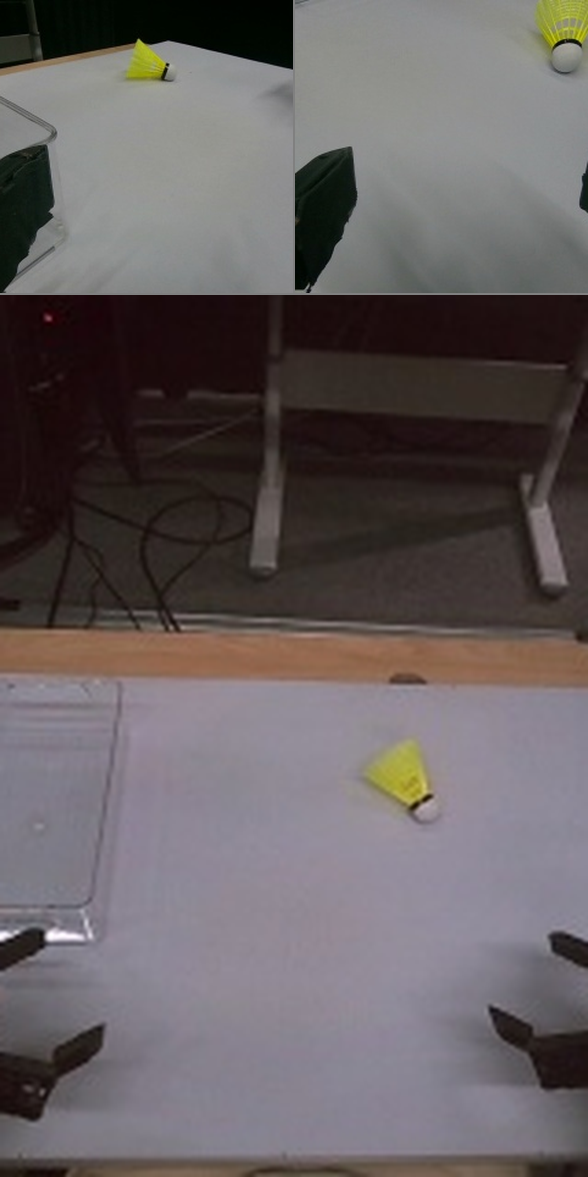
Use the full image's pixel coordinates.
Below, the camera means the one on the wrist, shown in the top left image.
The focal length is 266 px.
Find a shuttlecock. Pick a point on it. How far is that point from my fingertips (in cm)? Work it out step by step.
Where the fingertips would meet: pixel (181, 151), depth ≈ 11.2 cm
Shuttlecock: pixel (151, 62), depth ≈ 43.0 cm
Forward = object depth − fingertip depth = 43.0 − 11.2 = 31.8 cm
Right of the fingertips ≈ -1.9 cm
Down from the fingertips ≈ -13.8 cm
Total distance = √(forward² + right² + down²) = √(31.8² + (-1.9)² + (-13.8)²) = 34.7 cm
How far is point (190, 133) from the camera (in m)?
0.30
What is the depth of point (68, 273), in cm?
15.3
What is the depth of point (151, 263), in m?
0.16
